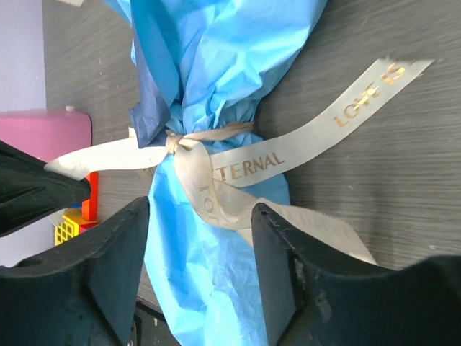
Prompt: After mirroring the image left-to-right, would the pink block near (47, 133) sit to the right or left of the cream ribbon near (212, 174)?
a: left b: right
Response: b

Prompt: Which direction, left or right, would a camera pan that heads toward the pink block near (47, 133)?
a: left b: right
Response: a

Prompt: If the two objects were actually the same size, which would look bigger in the image, the cream ribbon near (212, 174) or the pink block near (47, 133)?
a: the pink block b: the cream ribbon
Response: b

